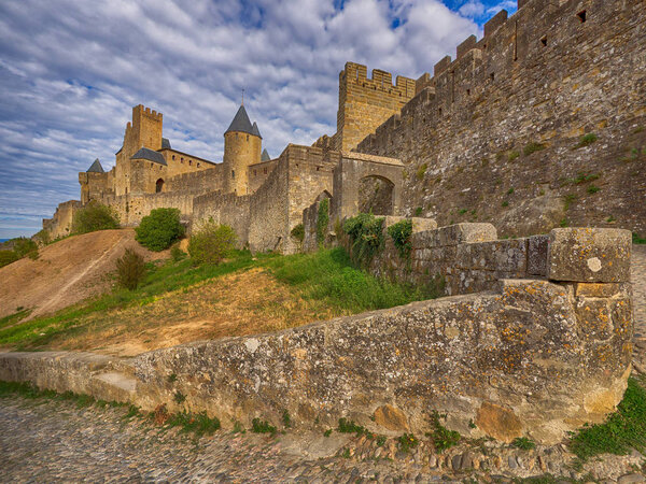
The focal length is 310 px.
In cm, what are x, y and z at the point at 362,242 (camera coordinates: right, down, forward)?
(96, 1, 759)

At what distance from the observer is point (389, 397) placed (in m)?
2.57

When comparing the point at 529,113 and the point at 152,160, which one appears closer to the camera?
the point at 529,113

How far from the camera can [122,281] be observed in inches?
663

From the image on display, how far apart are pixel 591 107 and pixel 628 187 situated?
2236 mm

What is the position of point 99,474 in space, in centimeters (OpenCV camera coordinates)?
(-213, 222, 296)

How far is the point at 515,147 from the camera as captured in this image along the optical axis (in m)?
8.95

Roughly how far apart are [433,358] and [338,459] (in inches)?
43.0

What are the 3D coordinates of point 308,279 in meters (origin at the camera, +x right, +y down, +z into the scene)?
(-0.40, 1.03, 8.59)

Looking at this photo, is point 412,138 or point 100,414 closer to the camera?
point 100,414

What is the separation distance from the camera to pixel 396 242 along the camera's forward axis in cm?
588

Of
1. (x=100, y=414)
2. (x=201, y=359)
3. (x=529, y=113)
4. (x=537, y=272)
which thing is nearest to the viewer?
(x=537, y=272)

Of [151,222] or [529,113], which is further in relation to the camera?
[151,222]

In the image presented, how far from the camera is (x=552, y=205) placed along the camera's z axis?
763 cm

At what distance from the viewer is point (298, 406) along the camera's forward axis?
2.87m

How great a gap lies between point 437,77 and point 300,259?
924 centimetres

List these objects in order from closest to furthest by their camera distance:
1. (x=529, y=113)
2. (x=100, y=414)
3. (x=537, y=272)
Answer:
(x=537, y=272) < (x=100, y=414) < (x=529, y=113)

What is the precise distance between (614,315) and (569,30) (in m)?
9.20

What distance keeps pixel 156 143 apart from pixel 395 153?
4675 centimetres

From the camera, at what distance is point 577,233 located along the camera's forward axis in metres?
2.26

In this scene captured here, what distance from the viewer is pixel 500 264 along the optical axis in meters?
3.25

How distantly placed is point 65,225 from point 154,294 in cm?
4570

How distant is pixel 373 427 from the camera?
260 cm
